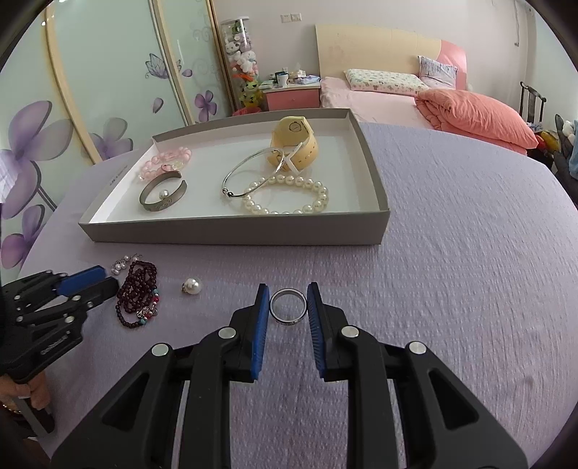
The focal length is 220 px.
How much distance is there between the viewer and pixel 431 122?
945 mm

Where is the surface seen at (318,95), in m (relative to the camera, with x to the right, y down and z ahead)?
(0.244, -1.119, 1.539)

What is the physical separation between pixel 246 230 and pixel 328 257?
0.061m

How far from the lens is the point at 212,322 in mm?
135

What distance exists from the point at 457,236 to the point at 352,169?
0.407ft

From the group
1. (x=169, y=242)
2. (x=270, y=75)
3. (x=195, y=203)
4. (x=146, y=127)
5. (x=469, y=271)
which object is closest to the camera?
(x=469, y=271)

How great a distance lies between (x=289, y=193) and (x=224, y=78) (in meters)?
2.168

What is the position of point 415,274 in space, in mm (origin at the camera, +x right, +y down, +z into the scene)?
(91, 28, 139)

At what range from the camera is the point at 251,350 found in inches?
2.67

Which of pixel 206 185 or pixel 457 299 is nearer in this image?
pixel 457 299

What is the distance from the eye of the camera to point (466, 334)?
10.2 cm

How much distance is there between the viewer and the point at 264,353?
11.9 cm

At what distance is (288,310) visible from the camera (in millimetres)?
135

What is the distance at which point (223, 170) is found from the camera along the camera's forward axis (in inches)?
9.71

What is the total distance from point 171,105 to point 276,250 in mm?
1433

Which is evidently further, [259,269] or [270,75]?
[270,75]

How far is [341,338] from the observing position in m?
0.070

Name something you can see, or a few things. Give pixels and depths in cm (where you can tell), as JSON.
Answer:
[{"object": "dark red bead necklace", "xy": [139, 294]}, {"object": "pearl bracelet", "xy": [289, 196]}, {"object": "yellow watch", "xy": [295, 144]}, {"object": "silver ring", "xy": [288, 307]}, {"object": "grey tray", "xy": [231, 234], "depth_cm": 16.0}, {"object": "orange duvet", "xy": [476, 112]}]
